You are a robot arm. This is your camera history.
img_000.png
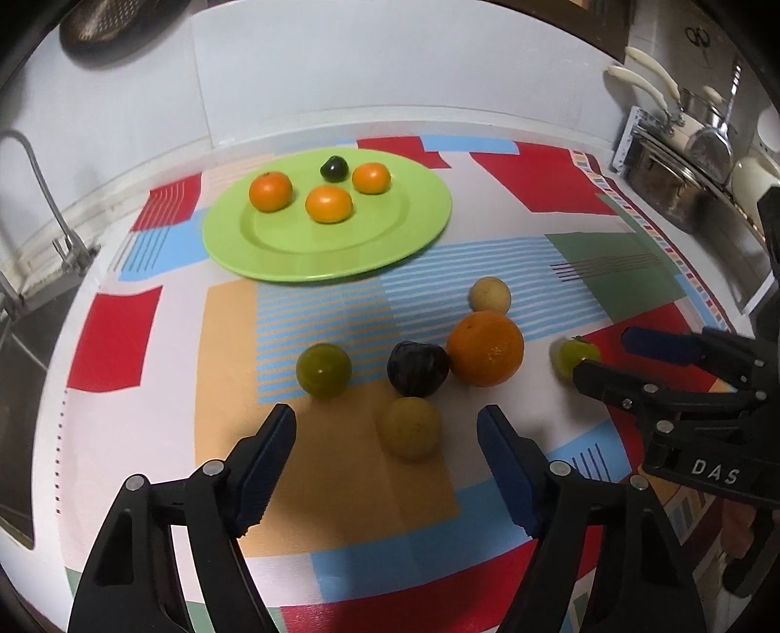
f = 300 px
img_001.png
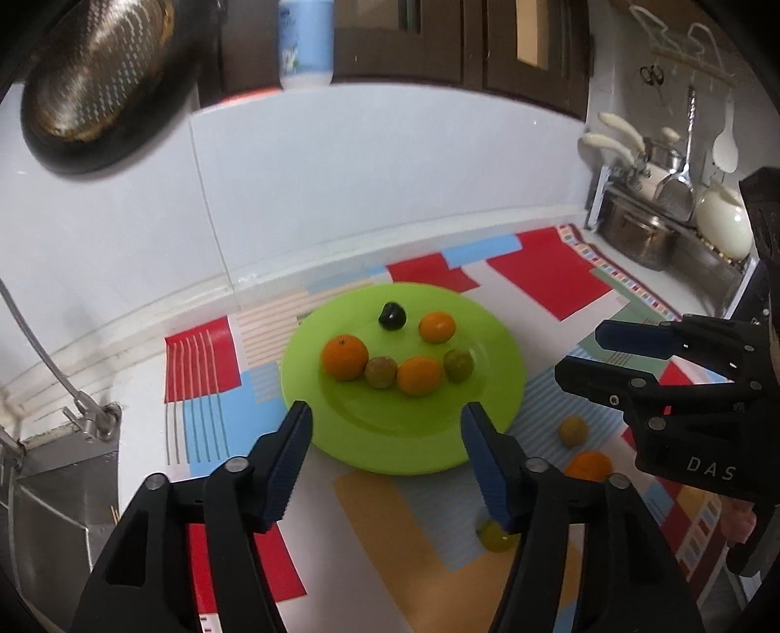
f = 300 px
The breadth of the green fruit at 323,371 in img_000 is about 1 inch.
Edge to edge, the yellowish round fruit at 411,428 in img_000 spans 1 inch.
